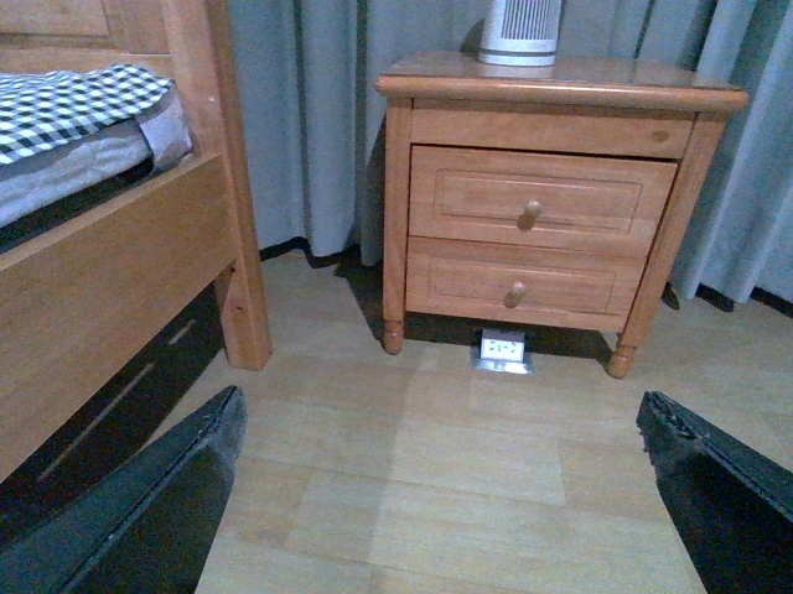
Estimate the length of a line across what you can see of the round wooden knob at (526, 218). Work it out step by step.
Physical size: about 4.9 cm
Opposite edges: (520, 230), (537, 201)
Size in the image = sqrt((537 - 520)^2 + (230 - 201)^2) = 34 px
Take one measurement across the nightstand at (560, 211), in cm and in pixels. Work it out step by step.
Physical size: about 44.2 cm
Opposite edges: (385, 193), (686, 225)
Size in the image = sqrt((686 - 385)^2 + (225 - 193)^2) = 303 px
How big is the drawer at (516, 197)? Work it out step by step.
Physical size: about 36.7 cm
Opposite edges: (410, 189), (662, 210)
Size in the image = sqrt((662 - 410)^2 + (210 - 189)^2) = 253 px
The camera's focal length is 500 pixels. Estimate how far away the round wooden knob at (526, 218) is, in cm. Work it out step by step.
Depth = focal length * physical size / size in the image = 500 * 4.9 / 34 = 72.1 cm
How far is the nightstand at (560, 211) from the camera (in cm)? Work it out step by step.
Depth = focal length * physical size / size in the image = 500 * 44.2 / 303 = 72.9 cm
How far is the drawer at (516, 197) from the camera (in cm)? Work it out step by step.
Depth = focal length * physical size / size in the image = 500 * 36.7 / 253 = 72.5 cm
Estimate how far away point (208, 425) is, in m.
0.085
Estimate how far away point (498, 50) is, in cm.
77.7
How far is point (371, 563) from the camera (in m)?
0.597
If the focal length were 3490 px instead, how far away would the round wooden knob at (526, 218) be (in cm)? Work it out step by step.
Depth = focal length * physical size / size in the image = 3490 * 4.9 / 34 = 503.0 cm
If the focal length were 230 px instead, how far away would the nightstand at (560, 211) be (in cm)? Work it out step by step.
Depth = focal length * physical size / size in the image = 230 * 44.2 / 303 = 33.6 cm
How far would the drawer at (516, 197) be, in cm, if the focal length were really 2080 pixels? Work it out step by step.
Depth = focal length * physical size / size in the image = 2080 * 36.7 / 253 = 301.7 cm
